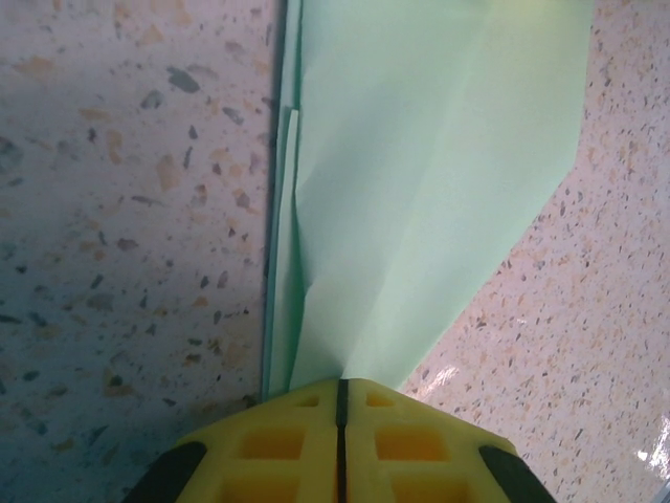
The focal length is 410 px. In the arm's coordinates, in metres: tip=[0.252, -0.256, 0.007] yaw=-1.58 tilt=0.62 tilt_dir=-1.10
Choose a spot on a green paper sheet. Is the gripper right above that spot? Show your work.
Green paper sheet: pixel (431, 138)
Going straight down, the gripper lands at: (337, 398)
Error right in the image: about 0.024 m
Error up in the image: about 0.058 m
Image right, in the arm's axes = (cos(yaw), sin(yaw)) = (cos(-1.58), sin(-1.58)) = (-0.009, -1.000)
Image up, in the arm's axes = (-sin(yaw), cos(yaw)) = (1.000, -0.009)
Move = error right * image right + error up * image up = 0.024 * (-0.009, -1.000) + 0.058 * (1.000, -0.009) = (0.058, -0.025) m
New position = tip + move = (0.252, -0.256) + (0.058, -0.025) = (0.310, -0.281) m
Length of the move = sqrt(0.058^2 + (-0.025)^2) = 0.063 m
Lined up (within 0.02 m)? 0.063 >= 0.02, so no
